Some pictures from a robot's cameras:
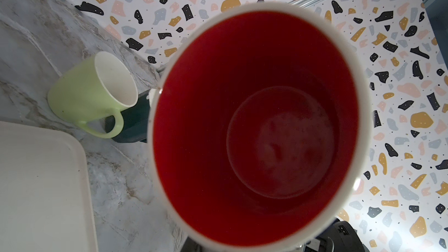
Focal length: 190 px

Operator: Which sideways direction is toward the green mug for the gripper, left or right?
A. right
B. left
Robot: B
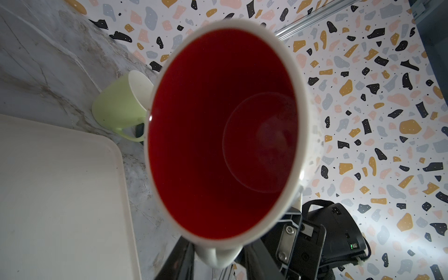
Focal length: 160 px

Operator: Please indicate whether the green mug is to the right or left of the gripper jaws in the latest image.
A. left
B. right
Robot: A
